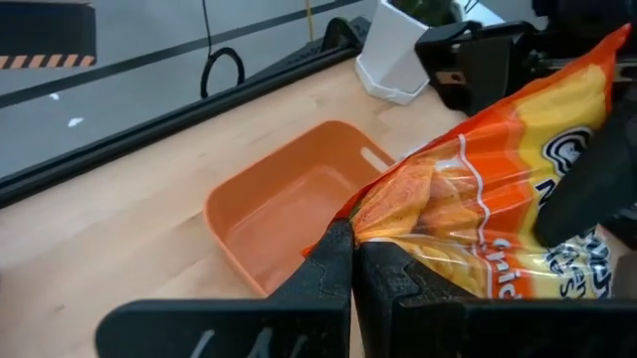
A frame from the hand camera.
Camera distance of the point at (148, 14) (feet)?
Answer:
5.9
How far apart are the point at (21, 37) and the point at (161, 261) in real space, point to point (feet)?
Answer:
6.1
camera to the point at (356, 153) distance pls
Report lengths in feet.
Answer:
1.3
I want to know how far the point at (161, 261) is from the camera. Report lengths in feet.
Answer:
1.1
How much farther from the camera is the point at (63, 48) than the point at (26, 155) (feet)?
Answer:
1.1
